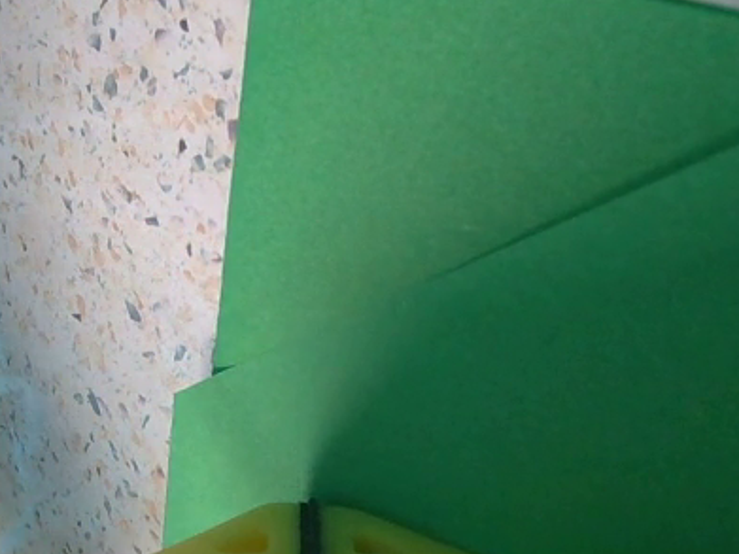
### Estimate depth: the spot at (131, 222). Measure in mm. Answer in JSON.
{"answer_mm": 110}

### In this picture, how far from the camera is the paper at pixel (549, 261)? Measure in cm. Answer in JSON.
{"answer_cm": 6.6}

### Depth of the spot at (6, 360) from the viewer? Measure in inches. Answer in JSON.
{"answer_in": 6.1}

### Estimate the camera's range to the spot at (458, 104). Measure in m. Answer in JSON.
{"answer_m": 0.067}

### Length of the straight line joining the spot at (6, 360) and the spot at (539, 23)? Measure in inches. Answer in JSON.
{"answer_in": 5.5}

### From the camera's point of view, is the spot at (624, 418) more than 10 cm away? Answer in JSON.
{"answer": false}

